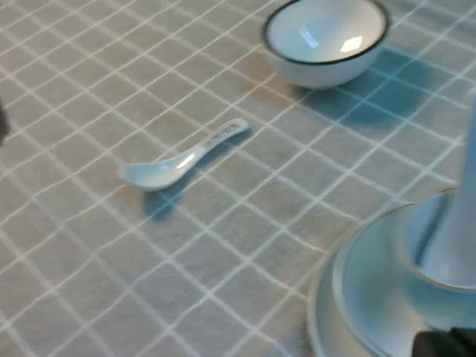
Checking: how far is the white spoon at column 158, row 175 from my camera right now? About 47.9cm.
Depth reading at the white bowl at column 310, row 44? Looks like 53.2cm.
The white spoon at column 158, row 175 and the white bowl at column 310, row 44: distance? Approximately 19.8cm.
